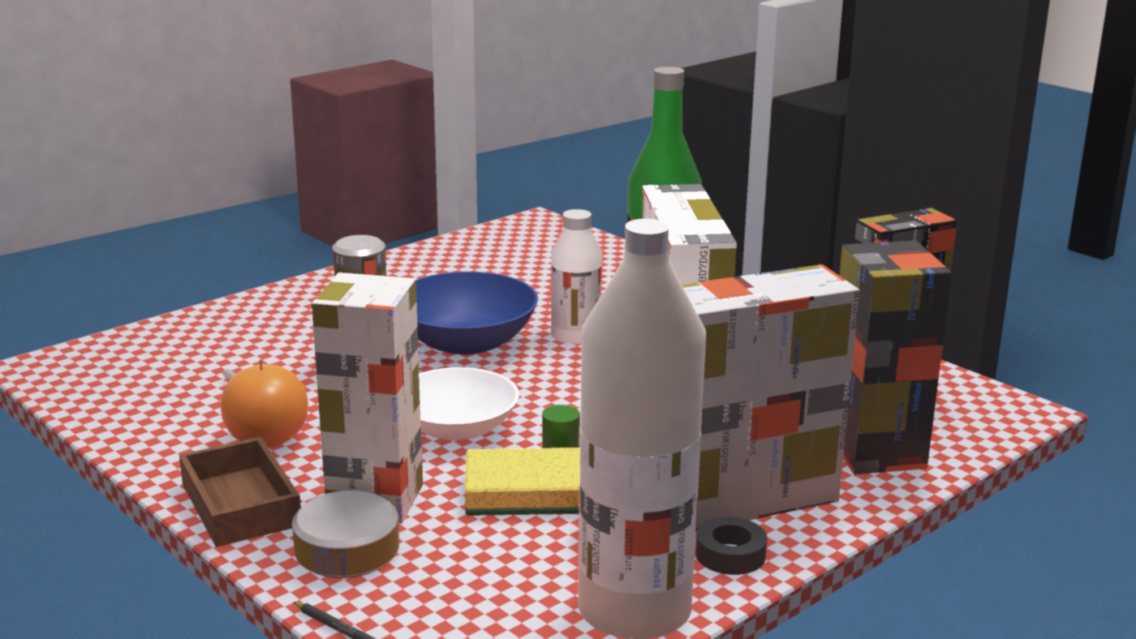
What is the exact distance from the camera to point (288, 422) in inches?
51.05

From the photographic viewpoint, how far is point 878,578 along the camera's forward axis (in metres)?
2.51

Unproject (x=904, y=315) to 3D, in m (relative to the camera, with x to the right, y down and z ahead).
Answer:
(0.291, -0.004, 1.229)

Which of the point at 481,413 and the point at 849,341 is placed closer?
the point at 849,341

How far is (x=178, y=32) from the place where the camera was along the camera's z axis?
157.94 inches

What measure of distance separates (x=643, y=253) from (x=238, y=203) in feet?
11.52

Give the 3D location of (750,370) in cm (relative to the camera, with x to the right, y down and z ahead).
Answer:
(14.8, 4.1, 115.4)

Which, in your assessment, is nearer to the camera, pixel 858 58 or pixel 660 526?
pixel 660 526

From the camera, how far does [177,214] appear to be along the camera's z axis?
4191mm

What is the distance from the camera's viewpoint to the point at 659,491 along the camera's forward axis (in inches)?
39.83

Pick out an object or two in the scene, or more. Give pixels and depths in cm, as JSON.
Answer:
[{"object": "can", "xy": [346, 533], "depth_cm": 112.5}, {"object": "sponge", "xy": [522, 482], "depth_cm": 121.9}]

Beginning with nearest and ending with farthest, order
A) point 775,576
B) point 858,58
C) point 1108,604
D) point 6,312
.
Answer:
point 775,576 → point 1108,604 → point 858,58 → point 6,312

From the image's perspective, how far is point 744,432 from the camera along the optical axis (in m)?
1.18

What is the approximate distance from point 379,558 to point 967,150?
1926 mm

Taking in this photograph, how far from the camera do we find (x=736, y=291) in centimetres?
115.6

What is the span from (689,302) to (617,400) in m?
0.09

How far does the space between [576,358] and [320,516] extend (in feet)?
1.41

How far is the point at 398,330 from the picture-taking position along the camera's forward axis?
3.763ft
